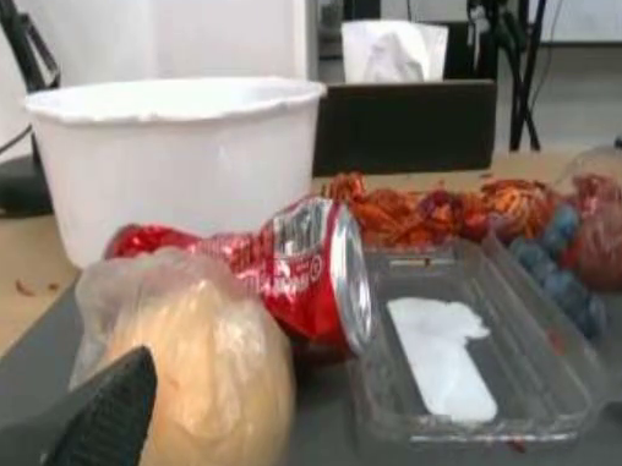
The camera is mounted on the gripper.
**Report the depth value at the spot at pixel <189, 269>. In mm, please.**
Roughly 243 mm.

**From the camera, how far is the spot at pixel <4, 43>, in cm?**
Roughly 80.1 cm.

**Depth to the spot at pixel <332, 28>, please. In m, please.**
Roughly 1.865 m.

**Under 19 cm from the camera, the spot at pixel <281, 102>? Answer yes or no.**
No.

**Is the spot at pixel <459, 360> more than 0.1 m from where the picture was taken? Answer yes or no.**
Yes.

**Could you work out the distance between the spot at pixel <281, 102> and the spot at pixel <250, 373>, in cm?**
Roughly 21.3 cm.

